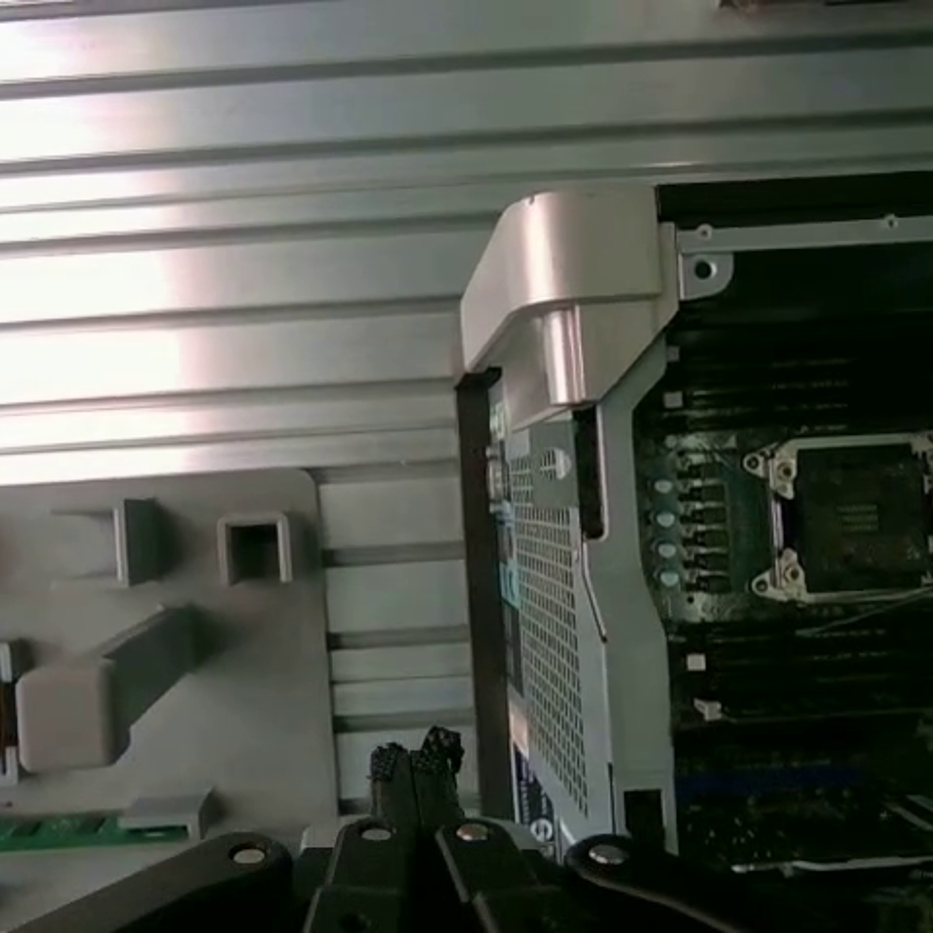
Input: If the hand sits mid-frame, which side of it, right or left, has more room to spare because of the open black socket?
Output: left
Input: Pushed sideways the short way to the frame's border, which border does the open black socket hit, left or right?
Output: right
